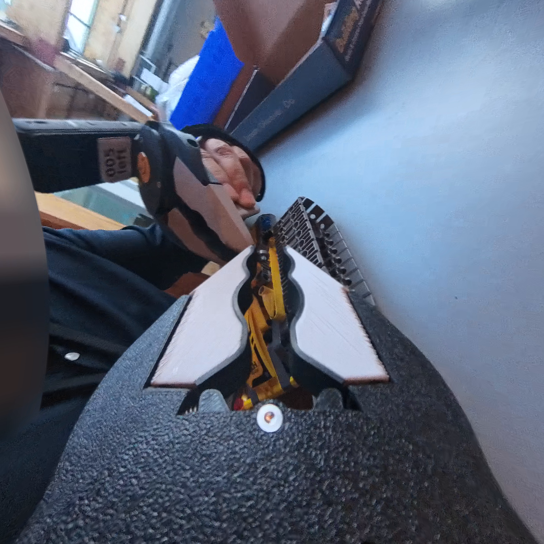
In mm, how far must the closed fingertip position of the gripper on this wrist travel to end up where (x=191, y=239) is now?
78

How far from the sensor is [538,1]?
0.479 ft

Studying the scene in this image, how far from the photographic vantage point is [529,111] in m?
0.127

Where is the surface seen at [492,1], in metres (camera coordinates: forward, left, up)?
(0.173, -0.167, 0.205)

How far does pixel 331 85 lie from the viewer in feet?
0.982

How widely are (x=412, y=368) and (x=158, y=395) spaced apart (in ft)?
0.234

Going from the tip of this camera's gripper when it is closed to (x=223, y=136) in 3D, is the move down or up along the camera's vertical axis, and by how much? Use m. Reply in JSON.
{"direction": "up", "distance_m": 0.121}

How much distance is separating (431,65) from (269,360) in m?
0.278

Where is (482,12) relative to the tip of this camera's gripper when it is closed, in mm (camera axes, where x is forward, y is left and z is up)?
(23, -163, 186)

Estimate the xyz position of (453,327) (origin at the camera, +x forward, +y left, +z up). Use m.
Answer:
(0.119, -0.095, -0.029)

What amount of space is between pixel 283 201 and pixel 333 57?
17.1 cm

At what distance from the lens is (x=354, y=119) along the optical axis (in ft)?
0.850

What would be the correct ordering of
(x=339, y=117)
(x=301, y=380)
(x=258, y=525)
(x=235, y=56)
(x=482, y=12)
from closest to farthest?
(x=258, y=525) → (x=301, y=380) → (x=482, y=12) → (x=339, y=117) → (x=235, y=56)

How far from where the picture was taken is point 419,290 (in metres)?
0.138

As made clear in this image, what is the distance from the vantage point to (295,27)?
0.449 m

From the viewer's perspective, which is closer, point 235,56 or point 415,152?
point 415,152

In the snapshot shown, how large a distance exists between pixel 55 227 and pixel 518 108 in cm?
109.1

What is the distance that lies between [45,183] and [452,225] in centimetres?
27.1

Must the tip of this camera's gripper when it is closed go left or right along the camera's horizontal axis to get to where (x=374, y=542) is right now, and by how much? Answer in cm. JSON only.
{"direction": "right", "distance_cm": 1.7}

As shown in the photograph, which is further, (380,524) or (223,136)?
(223,136)

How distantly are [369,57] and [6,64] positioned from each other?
18.330ft

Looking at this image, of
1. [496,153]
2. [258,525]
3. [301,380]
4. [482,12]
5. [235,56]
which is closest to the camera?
[258,525]

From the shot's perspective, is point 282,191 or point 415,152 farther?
point 282,191

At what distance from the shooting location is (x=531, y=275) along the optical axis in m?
0.103

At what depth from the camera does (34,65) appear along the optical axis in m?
3.303

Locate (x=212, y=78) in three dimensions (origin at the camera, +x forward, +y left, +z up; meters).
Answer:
(0.635, 0.167, 0.537)

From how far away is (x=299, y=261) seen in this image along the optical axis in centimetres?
11.8
